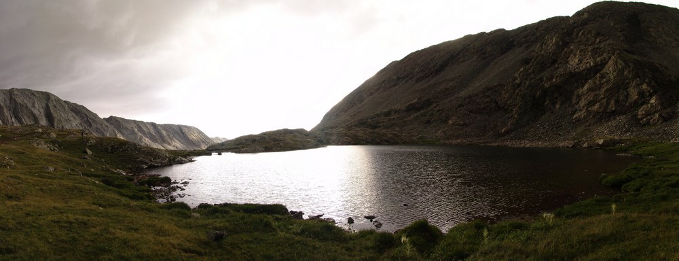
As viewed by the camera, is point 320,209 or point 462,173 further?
point 462,173

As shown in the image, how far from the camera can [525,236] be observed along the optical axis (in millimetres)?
20312

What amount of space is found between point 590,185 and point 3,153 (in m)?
96.5

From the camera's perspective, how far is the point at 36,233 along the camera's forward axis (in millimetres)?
19469

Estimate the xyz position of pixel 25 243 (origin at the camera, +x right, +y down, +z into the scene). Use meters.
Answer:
(-18.65, 6.71, 17.77)

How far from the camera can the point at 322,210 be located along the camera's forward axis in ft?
138

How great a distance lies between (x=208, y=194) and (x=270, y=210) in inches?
985

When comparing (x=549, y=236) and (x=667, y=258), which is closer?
(x=667, y=258)

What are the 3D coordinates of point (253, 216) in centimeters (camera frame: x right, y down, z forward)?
(-843, 843, 2934)

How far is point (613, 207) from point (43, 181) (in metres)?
60.8

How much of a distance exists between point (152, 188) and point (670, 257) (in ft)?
226

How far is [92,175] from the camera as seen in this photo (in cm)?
5656

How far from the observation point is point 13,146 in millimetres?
63625

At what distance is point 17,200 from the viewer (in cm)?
2750

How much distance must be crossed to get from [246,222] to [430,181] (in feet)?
129

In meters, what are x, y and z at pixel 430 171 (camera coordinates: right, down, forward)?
(21.12, 9.57, 69.69)

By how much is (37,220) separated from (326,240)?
70.0 feet

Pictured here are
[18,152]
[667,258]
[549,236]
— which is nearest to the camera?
[667,258]

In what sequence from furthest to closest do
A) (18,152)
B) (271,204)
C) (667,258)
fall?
(18,152), (271,204), (667,258)

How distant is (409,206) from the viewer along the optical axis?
133 ft

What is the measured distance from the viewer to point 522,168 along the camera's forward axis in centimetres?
6562

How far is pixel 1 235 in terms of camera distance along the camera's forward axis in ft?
59.7

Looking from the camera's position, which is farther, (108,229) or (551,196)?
(551,196)
